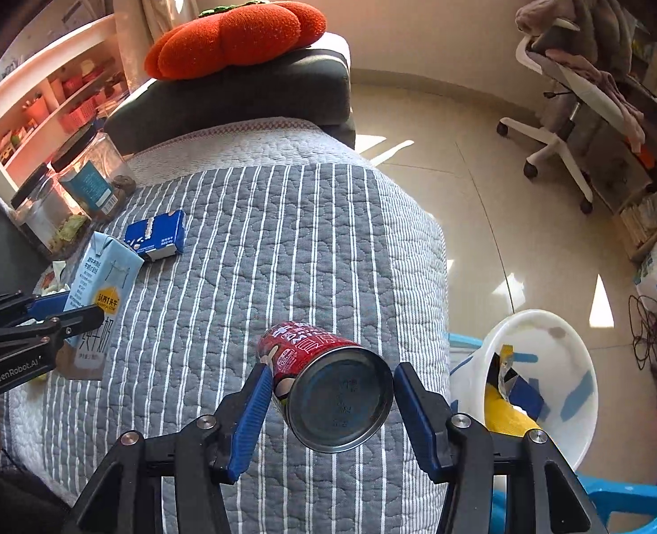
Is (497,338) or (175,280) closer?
(497,338)

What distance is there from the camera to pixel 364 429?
10.8 centimetres

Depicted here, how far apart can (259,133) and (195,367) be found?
15.32 inches

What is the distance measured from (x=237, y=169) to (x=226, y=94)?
19.2 cm

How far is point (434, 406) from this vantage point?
80mm

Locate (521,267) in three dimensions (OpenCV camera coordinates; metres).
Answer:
(0.523, -0.015, 0.617)

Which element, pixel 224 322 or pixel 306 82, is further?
pixel 306 82

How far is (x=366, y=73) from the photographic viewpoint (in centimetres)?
118.1

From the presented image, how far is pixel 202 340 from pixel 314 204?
20.5 cm

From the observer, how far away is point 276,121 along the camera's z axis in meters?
0.45

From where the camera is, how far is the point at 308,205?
0.34m

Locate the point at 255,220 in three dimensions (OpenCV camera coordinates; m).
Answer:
(-0.090, -0.059, 0.329)

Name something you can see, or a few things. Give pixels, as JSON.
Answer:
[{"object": "white bin", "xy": [569, 342]}]

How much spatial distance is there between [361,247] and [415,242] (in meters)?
0.07

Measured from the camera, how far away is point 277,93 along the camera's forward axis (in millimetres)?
419

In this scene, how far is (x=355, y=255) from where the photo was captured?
29.8cm

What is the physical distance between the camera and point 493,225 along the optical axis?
0.69 metres

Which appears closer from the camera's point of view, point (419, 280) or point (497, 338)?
point (497, 338)
